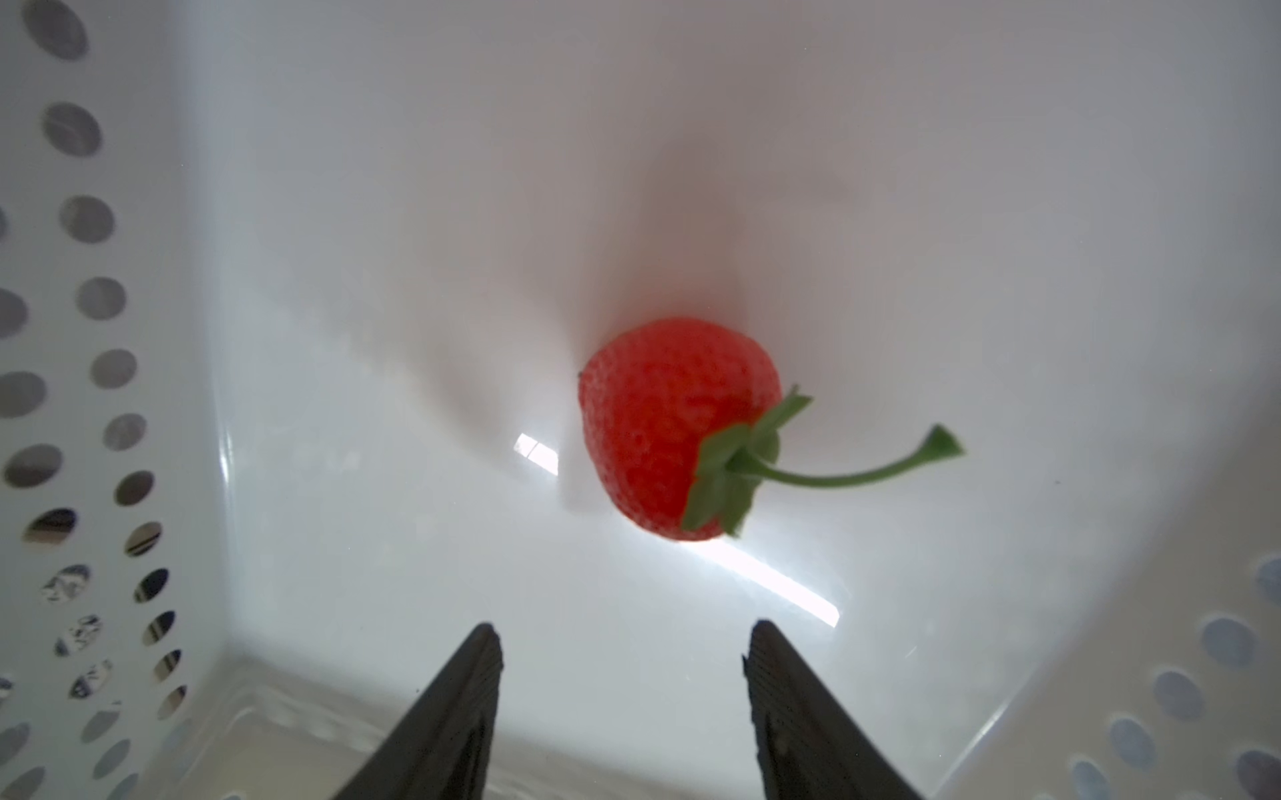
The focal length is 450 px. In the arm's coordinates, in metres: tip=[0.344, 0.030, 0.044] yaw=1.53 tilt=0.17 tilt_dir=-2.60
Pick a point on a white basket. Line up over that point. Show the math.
White basket: at (967, 198)
Going straight down, the gripper lands at: (638, 551)
Offset right in the picture ≈ 0.063 m
Offset up in the picture ≈ 0.085 m
Picture right, in the arm's axes = (cos(yaw), sin(yaw)) = (cos(1.53), sin(1.53)) = (0.041, 0.999)
Picture up, in the arm's axes = (-sin(yaw), cos(yaw)) = (-0.999, 0.041)
Move = offset right × picture right + offset up × picture up = 0.063 × (0.041, 0.999) + 0.085 × (-0.999, 0.041) = (-0.082, 0.066) m
Target = tip + move = (0.344, 0.030) + (-0.082, 0.066) = (0.262, 0.096) m
Distance to move = √((-0.082)² + 0.066²) = 0.105 m
Lined up before moving (within 0.02 m)? 0.105 ≥ 0.02, so no
